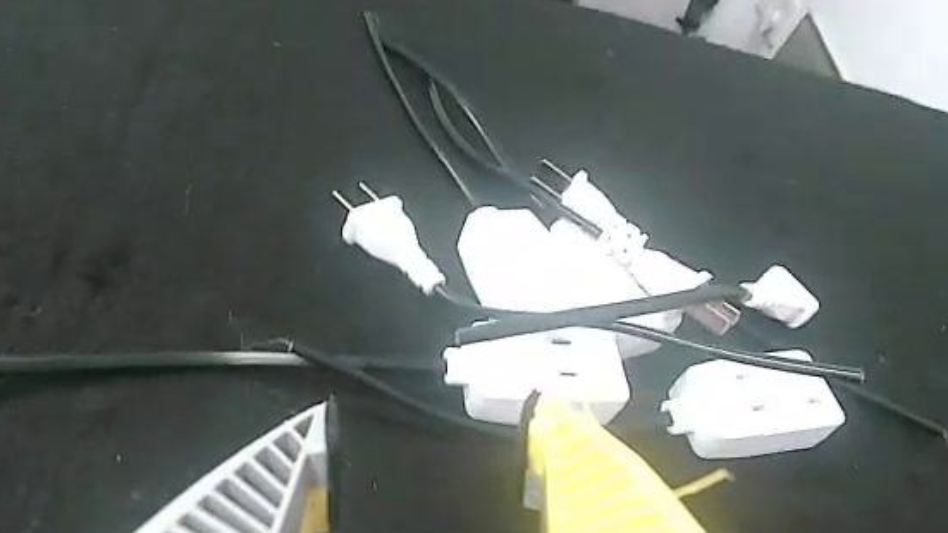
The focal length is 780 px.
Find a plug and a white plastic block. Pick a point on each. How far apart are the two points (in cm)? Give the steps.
Plug: pixel (377, 224), depth ≈ 26.7 cm
White plastic block: pixel (737, 411), depth ≈ 25.0 cm
Difference across the image ≈ 13.0 cm
Depth difference = 26.7 - 25.0 = 1.7 cm
Distance = sqrt(difference across the image^2 + depth difference^2) = sqrt(13.0^2 + 1.7^2) = 13.1 cm
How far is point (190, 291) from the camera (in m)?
0.24
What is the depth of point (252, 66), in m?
0.32
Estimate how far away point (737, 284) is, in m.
0.31
